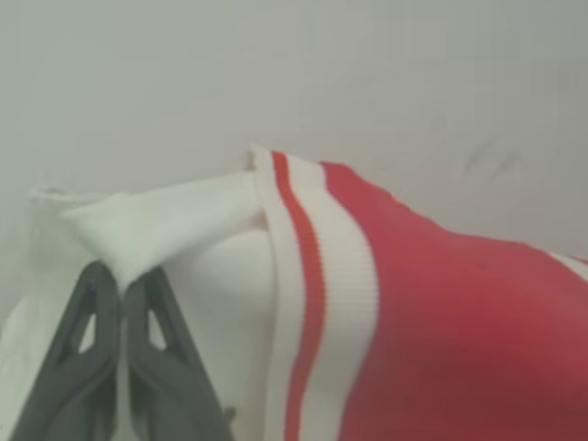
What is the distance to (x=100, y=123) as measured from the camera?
18.8 centimetres

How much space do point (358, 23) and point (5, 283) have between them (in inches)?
6.09

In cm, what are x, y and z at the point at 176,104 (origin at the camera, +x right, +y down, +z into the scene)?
(-4.0, -4.0, 19.3)

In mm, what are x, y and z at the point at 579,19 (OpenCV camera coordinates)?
(95, -69, 223)

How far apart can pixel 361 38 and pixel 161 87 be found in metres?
0.07

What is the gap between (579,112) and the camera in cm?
23.2

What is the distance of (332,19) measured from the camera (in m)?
0.20

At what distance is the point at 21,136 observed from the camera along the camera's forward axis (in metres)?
0.18

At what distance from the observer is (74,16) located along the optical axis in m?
0.18

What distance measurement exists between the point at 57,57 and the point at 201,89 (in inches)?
1.97

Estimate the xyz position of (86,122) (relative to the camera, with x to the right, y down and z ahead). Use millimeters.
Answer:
(-71, -34, 186)

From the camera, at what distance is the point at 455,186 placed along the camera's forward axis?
0.23 m

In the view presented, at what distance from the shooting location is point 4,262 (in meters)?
0.19

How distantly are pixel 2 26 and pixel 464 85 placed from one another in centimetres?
15.9

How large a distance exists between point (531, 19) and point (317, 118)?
0.260 ft

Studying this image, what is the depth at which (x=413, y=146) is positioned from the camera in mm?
220

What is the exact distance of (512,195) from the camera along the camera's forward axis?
9.23 inches
